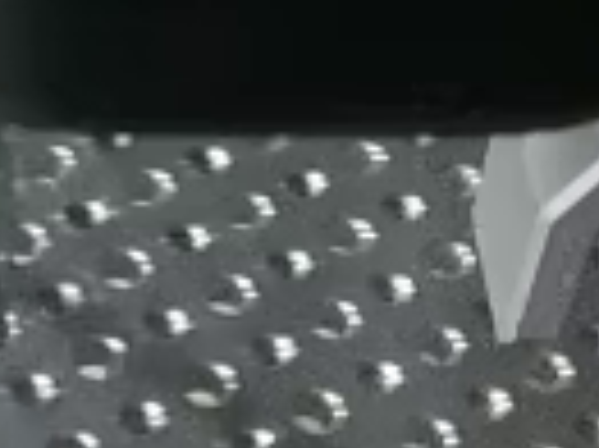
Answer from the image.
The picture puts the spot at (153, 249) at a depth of 10.3 in.
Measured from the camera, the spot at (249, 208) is 10.6 in away.
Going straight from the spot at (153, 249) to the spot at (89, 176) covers 0.8 in.
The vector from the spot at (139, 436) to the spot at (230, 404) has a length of 0.7 in.
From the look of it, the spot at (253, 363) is 9.9 in from the camera.
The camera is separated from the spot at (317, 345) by 10.0 in.
